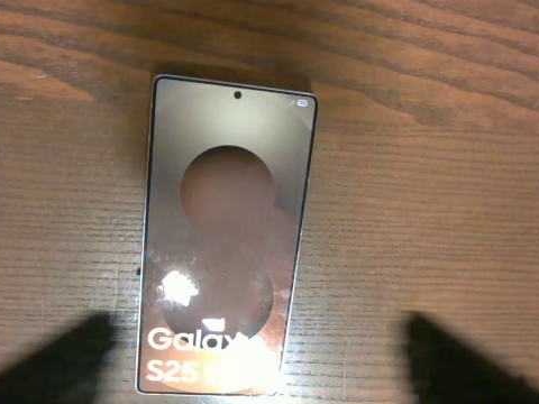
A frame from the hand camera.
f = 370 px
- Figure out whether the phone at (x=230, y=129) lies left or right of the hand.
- left
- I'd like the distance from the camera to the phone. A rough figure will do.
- 7 inches
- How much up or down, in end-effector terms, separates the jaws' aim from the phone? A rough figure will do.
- 1 inch up
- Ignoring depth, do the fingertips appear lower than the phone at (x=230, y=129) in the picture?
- yes
